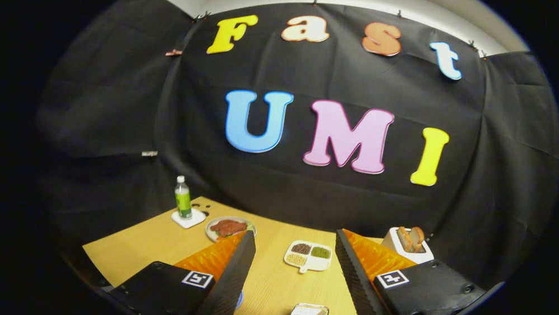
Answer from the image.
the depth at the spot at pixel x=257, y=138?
83.5 cm

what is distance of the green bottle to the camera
66.5 cm

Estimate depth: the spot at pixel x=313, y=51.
70.6 cm

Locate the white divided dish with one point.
x=306, y=256

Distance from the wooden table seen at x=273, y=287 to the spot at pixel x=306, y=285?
9.4 cm

